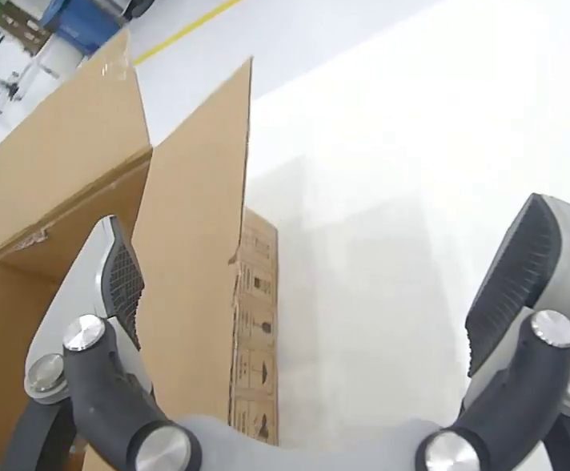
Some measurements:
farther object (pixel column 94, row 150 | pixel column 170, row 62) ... Pixel column 170, row 62.
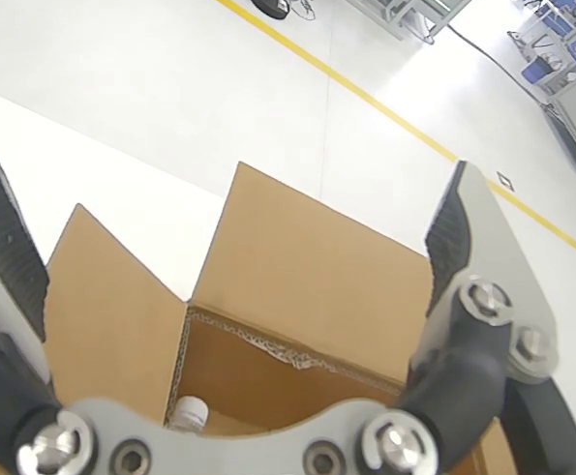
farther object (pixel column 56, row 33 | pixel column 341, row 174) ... Pixel column 341, row 174.
